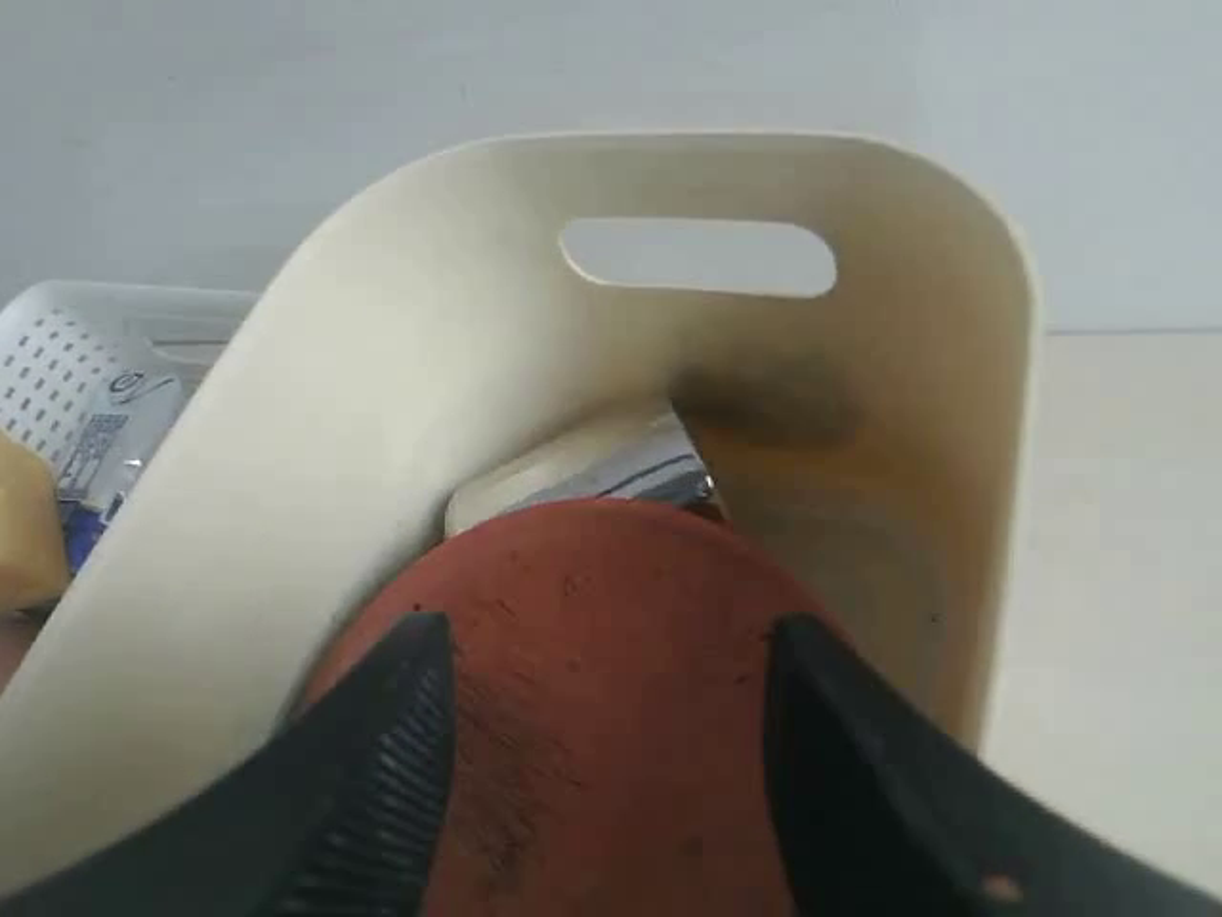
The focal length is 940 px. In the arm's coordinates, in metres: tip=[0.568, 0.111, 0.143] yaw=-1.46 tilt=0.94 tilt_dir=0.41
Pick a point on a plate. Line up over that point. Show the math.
Plate: pixel (611, 707)
Going straight down, the gripper lands at: (758, 782)
Gap right in the picture ≈ -0.032 m
Gap up in the picture ≈ 0.018 m
Picture right, in the arm's axes = (cos(yaw), sin(yaw)) = (cos(-1.46), sin(-1.46)) = (0.111, -0.994)
Picture up, in the arm's axes = (-sin(yaw), cos(yaw)) = (0.994, 0.111)
Move = gap right × picture right + gap up × picture up = -0.032 × (0.111, -0.994) + 0.018 × (0.994, 0.111) = (0.014, 0.034) m
New position = tip + move = (0.568, 0.111) + (0.014, 0.034) = (0.582, 0.145) m
Length of the move = √(0.014² + 0.034²) = 0.037 m
Lined up already (within 0.02 m)? 0.037 ≥ 0.02, so no
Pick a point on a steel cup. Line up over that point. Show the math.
Steel cup: pixel (615, 474)
Going straight down, the gripper lands at: (758, 782)
Gap right in the picture ≈ -0.036 m
Gap up in the picture ≈ 0.082 m
Picture right, in the arm's axes = (cos(yaw), sin(yaw)) = (cos(-1.46), sin(-1.46)) = (0.111, -0.994)
Picture up, in the arm's axes = (-sin(yaw), cos(yaw)) = (0.994, 0.111)
Move = gap right × picture right + gap up × picture up = -0.036 × (0.111, -0.994) + 0.082 × (0.994, 0.111) = (0.078, 0.045) m
New position = tip + move = (0.568, 0.111) + (0.078, 0.045) = (0.646, 0.156) m
Length of the move = √(0.078² + 0.045²) = 0.090 m
Lined up already (within 0.02 m)? 0.090 ≥ 0.02, so no
